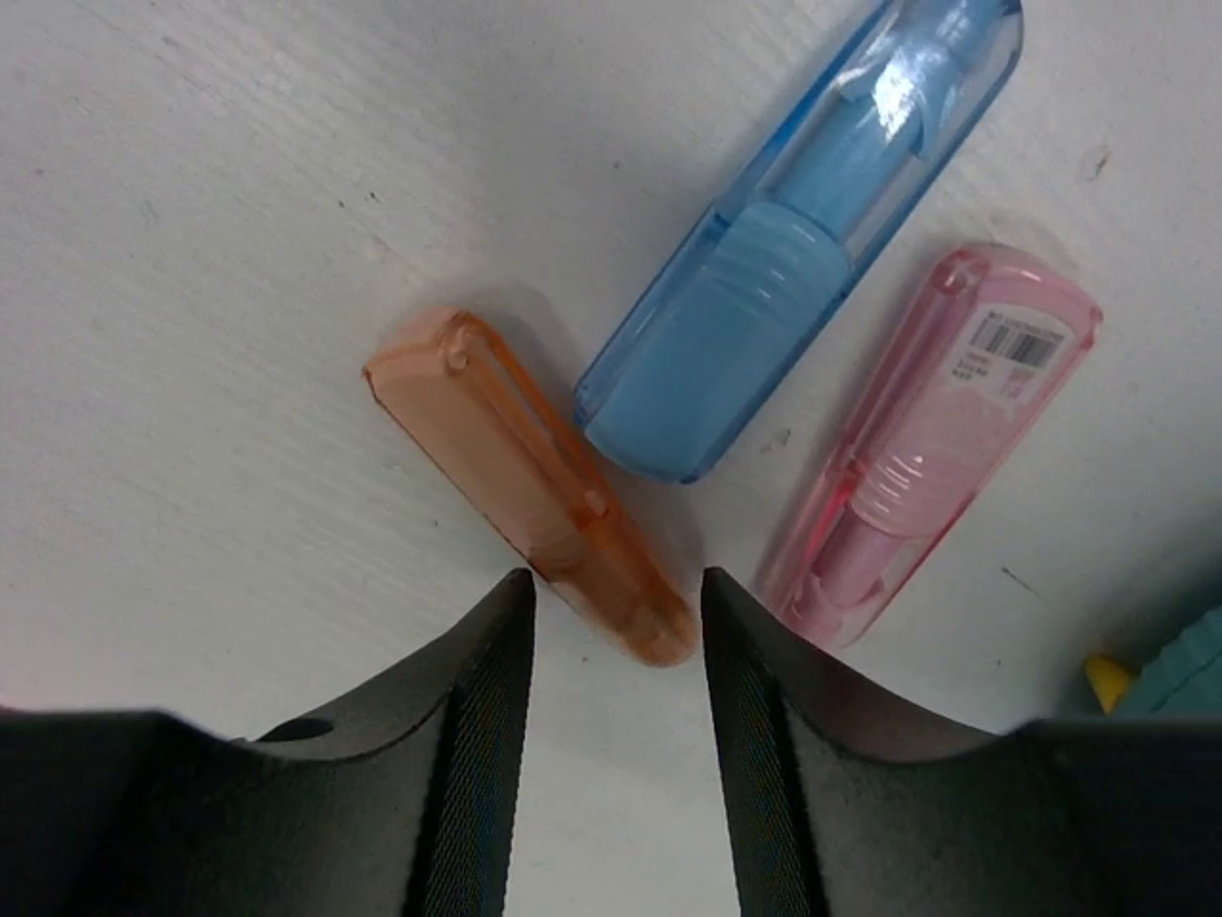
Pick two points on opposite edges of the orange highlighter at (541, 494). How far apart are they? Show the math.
Actual span: about 2.1 cm
Endpoints: (501, 532), (589, 451)
Apparent span = sqrt((589 - 501)^2 + (532 - 451)^2) = 120 px
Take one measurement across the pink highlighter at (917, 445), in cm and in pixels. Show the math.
Actual span: about 2.6 cm
Endpoints: (862, 403), (977, 491)
Apparent span = sqrt((977 - 862)^2 + (491 - 403)^2) = 145 px
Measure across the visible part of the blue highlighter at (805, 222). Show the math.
Actual span: about 2.3 cm
Endpoints: (741, 174), (866, 268)
Apparent span = sqrt((866 - 741)^2 + (268 - 174)^2) = 156 px
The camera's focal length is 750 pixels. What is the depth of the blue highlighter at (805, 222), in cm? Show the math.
Depth = focal length * actual span / apparent span = 750 * 2.3 / 156 = 11.1 cm
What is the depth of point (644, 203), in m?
0.116
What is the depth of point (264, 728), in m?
0.186
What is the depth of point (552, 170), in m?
0.113
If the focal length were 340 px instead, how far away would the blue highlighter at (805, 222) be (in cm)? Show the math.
Depth = focal length * actual span / apparent span = 340 * 2.3 / 156 = 5.0 cm
